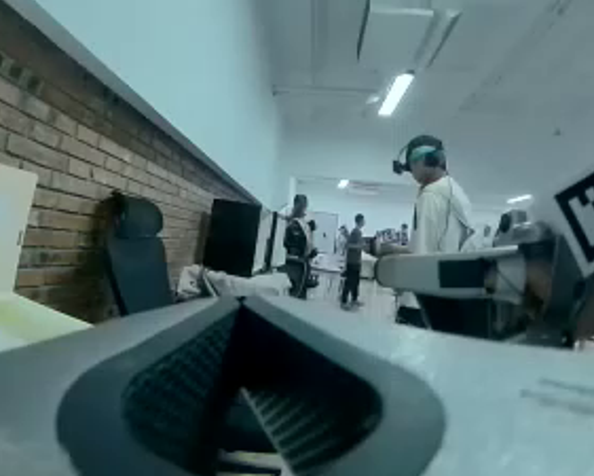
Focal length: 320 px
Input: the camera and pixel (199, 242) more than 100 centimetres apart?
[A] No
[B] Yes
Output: B
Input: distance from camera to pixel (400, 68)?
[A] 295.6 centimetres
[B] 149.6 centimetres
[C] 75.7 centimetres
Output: A
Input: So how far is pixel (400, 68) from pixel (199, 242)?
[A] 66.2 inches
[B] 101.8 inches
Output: B
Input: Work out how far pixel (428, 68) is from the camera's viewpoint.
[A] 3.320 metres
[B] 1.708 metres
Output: A
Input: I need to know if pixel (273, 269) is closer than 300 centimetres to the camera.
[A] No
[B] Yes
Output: B
